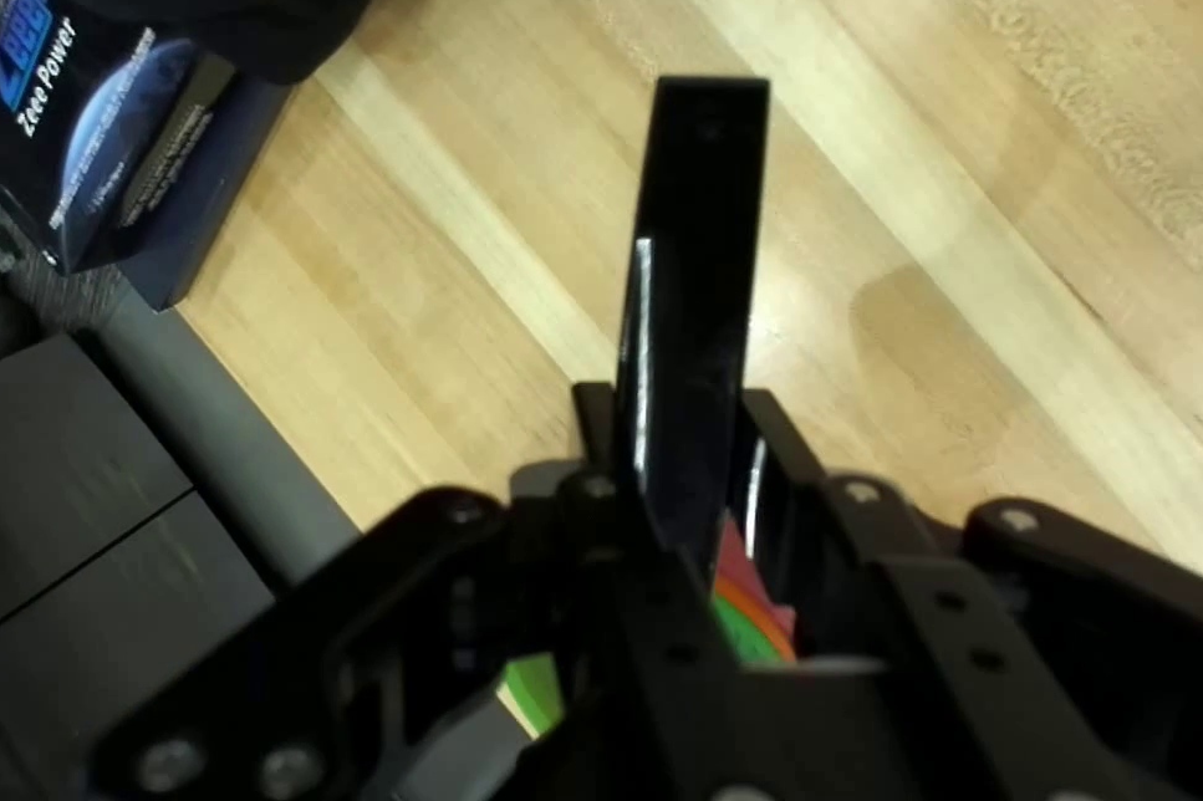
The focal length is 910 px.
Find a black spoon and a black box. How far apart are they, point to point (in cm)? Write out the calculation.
Black spoon: at (698, 265), depth ≈ 14.8 cm
Black box: at (56, 106), depth ≈ 37.0 cm
Gap in the image plane ≈ 23.3 cm
Depth gap = 37.0 − 14.8 = 22.2 cm
Distance = √(gap in the image plane² + depth gap²) = √(23.3² + 22.2²) = 32.2 cm
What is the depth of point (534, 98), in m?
0.322
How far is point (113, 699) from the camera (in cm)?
216.2
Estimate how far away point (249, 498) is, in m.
2.440
